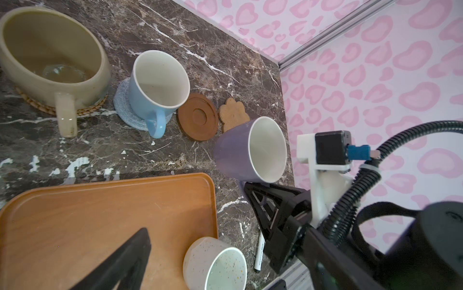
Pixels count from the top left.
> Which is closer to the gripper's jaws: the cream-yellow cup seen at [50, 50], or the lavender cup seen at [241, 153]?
The lavender cup.
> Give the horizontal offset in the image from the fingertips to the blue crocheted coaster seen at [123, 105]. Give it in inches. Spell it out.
Seven inches left.
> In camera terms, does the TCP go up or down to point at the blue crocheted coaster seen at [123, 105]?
Up.
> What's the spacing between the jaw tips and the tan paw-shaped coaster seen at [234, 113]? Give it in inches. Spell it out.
Sixteen inches.
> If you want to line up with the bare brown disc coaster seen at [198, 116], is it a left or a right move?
Left.
